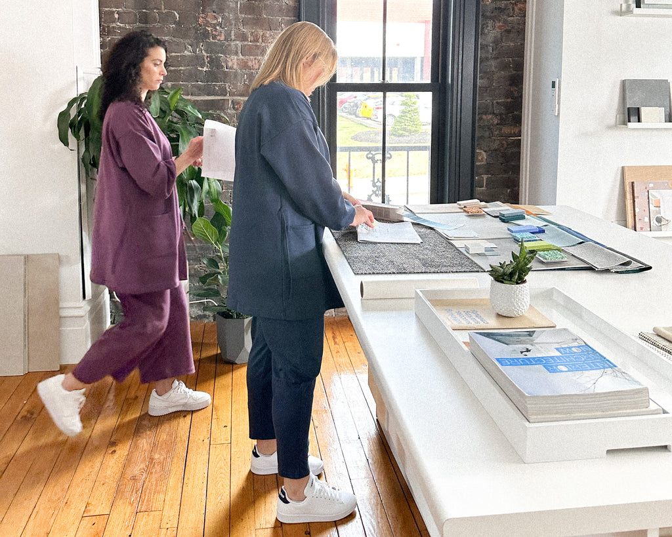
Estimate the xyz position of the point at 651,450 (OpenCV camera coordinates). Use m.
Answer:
(0.44, 0.25, 0.96)

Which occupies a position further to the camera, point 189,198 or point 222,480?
point 189,198

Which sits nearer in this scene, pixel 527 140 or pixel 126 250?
pixel 126 250

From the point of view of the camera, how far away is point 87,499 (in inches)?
93.0

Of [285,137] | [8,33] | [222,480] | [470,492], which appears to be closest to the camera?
[470,492]

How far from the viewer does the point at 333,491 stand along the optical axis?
2.28 m

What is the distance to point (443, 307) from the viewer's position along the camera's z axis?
1536 millimetres

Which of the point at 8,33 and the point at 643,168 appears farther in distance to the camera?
the point at 643,168

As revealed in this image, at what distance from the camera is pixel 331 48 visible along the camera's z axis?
6.82 feet

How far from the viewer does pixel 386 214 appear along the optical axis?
257cm

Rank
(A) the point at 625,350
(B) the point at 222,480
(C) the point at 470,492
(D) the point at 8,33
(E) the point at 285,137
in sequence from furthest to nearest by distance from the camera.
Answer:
(D) the point at 8,33 > (B) the point at 222,480 > (E) the point at 285,137 > (A) the point at 625,350 > (C) the point at 470,492

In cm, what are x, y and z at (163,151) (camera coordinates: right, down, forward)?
(-72, -49, 285)

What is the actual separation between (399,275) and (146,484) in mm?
1309

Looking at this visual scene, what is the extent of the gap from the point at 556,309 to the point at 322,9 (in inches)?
120

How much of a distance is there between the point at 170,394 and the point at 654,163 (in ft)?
9.84

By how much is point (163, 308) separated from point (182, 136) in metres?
0.94

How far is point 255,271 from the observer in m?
2.02

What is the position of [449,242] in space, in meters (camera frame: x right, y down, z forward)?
(0.37, -0.09, 2.24)

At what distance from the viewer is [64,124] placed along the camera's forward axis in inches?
131

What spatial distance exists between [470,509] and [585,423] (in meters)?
0.22

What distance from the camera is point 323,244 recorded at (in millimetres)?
2143

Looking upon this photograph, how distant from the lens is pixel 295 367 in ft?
6.74

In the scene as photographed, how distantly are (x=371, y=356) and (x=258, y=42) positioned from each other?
124 inches
